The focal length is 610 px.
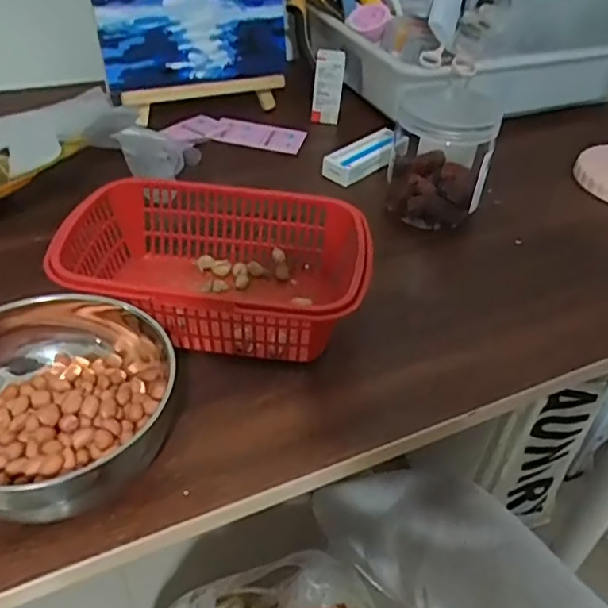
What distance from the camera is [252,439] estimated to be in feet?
1.194

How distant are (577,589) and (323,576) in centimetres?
26.9

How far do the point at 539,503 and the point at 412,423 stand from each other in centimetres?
76.1

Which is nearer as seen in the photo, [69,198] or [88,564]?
[88,564]

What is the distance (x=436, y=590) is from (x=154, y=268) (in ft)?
1.295

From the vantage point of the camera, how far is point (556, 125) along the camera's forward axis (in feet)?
2.408

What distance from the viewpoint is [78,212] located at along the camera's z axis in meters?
0.406

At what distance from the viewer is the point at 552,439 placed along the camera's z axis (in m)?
0.876

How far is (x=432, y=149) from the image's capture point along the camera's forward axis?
0.555 meters

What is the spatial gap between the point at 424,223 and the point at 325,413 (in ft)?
0.758

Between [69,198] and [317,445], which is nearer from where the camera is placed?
[317,445]

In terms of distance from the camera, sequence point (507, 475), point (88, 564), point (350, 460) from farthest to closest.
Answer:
point (507, 475) → point (350, 460) → point (88, 564)

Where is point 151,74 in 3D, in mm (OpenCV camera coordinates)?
(-153, -230, 607)

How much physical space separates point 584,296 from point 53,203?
45.5 centimetres

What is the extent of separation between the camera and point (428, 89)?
57.9 cm

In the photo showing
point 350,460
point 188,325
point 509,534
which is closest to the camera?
point 350,460

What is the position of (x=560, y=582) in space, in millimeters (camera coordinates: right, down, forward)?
(233, 253, 550)

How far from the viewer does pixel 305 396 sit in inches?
15.35

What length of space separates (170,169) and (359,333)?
0.255 m

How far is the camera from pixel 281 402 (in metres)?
0.386

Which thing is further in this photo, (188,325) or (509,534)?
(509,534)

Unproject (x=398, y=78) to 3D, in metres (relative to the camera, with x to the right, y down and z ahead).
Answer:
(0.093, -0.223, 0.601)

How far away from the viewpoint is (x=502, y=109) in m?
0.706
